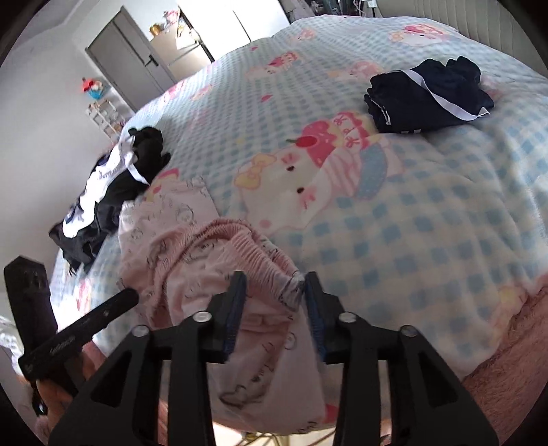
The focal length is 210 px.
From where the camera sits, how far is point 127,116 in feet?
7.050

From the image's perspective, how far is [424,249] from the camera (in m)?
0.136

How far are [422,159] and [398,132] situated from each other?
0.209 feet

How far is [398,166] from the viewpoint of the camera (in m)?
0.188

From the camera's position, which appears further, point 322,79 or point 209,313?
point 322,79

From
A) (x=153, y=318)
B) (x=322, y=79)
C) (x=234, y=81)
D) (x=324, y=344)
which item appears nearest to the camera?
(x=324, y=344)

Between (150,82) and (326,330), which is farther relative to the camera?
(150,82)

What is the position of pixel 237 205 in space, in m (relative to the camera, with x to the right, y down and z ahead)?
(-0.044, -0.026, 0.266)

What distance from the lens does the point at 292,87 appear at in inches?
17.07

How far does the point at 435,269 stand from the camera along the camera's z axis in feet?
0.408

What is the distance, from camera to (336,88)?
35.7cm

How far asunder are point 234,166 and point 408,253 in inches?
10.93

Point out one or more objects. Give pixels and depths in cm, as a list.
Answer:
- blue-checked blanket (411,223): 15.1 cm

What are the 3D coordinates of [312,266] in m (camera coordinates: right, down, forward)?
(0.035, 0.035, 0.179)

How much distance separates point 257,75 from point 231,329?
0.753 meters

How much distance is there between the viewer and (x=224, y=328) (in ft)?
0.240

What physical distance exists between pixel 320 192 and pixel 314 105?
22.8cm

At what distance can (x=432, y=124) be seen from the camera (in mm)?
192
